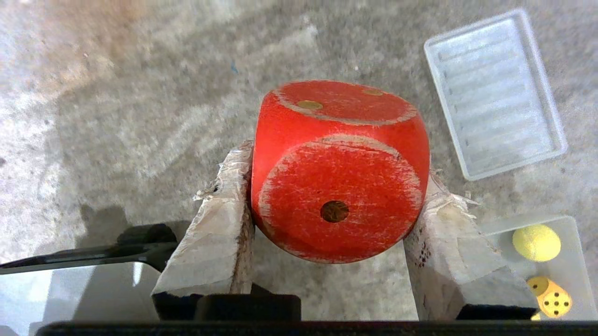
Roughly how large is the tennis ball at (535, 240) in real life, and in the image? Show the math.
Actual size ~ 6.4 cm
Endpoints: (533, 224), (540, 262)
Size in the image = sqrt((540 - 533)**2 + (262 - 224)**2) = 39 px
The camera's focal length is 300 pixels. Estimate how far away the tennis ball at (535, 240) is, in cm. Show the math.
Distance = focal length * actual size / size in the image = 300 * 6.4 / 39 = 49.2 cm
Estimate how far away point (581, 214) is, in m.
0.536
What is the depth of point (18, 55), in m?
0.621
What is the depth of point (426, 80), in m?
0.549
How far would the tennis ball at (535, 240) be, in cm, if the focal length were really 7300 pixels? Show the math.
Distance = focal length * actual size / size in the image = 7300 * 6.4 / 39 = 1197.9 cm
